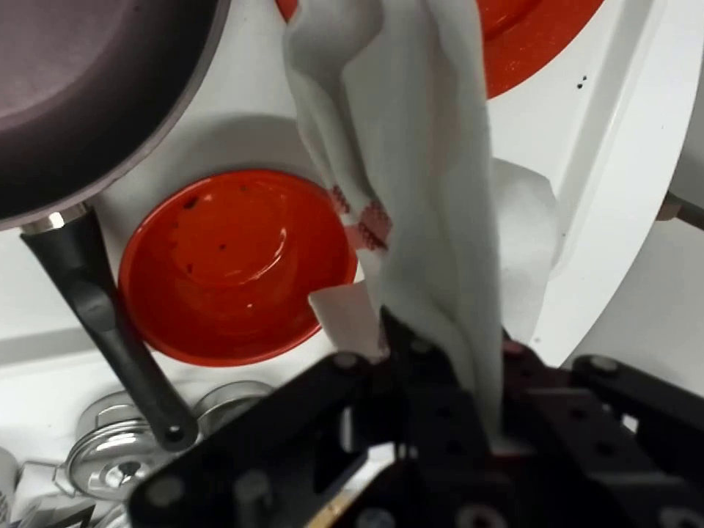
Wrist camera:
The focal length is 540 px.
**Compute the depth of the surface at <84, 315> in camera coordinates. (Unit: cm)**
I'd estimate 31.5cm.

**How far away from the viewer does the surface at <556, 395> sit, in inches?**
Depth: 4.2in.

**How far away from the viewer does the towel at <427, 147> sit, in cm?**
13.9cm from the camera.

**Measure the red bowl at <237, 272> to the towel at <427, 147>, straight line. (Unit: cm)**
I'd say 31.0cm.

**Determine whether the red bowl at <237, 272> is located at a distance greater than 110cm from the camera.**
no

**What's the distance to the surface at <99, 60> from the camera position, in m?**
Looks like 0.300m.

